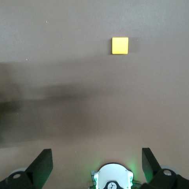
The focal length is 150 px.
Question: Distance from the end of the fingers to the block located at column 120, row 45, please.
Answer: 39.2 cm

